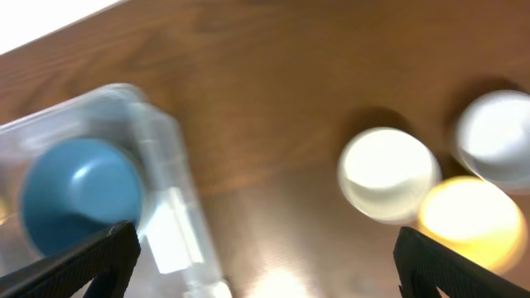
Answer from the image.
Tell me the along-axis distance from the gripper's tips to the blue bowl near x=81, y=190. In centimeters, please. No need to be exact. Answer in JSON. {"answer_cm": 26}
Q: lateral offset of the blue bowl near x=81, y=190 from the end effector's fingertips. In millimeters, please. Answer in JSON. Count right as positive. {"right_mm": -275}
